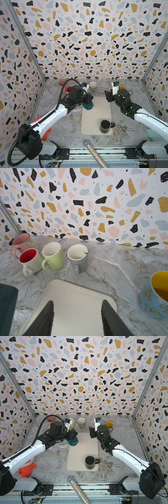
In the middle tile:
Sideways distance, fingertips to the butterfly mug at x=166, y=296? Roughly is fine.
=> The left-right offset of the butterfly mug at x=166, y=296 with respect to the end effector is 261 mm right.
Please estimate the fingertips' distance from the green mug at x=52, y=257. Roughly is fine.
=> The separation between the fingertips and the green mug at x=52, y=257 measures 304 mm.
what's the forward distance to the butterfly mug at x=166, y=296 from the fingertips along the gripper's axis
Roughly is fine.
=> Projected onto the approach axis, the distance from the fingertips to the butterfly mug at x=166, y=296 comes to 133 mm.
